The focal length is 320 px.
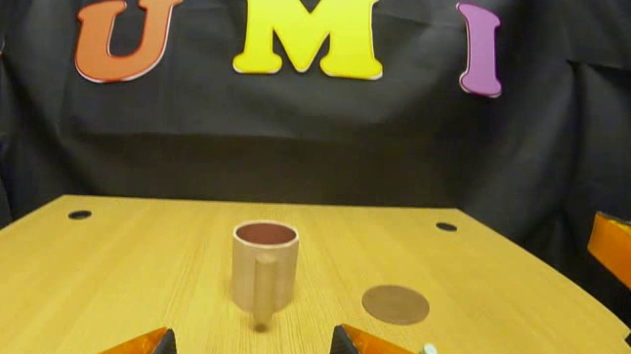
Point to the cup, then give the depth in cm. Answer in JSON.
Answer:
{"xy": [264, 266], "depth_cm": 27.2}

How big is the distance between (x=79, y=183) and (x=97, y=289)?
0.491m

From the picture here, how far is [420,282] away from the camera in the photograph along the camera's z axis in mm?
422

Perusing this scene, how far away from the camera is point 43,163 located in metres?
0.586

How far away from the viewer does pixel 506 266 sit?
49.8 centimetres

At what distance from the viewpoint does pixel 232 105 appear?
66.2 cm

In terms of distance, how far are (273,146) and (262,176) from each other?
81mm

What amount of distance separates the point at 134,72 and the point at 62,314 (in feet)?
2.046

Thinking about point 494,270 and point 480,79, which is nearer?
point 494,270

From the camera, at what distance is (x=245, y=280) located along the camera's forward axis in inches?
11.96

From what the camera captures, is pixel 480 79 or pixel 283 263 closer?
pixel 283 263

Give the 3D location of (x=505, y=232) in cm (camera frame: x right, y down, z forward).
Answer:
(55.7, 15.8, 77.0)

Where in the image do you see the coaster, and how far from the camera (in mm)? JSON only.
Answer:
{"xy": [396, 304], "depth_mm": 358}

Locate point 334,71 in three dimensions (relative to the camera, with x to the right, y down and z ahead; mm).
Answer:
(51, -272, 678)

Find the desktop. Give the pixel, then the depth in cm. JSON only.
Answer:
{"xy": [54, 291], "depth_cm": 25.6}

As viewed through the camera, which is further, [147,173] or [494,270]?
[147,173]

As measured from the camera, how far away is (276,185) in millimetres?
713

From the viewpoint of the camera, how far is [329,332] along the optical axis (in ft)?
0.964

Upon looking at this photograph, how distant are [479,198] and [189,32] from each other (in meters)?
0.870

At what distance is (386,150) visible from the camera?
0.733 meters
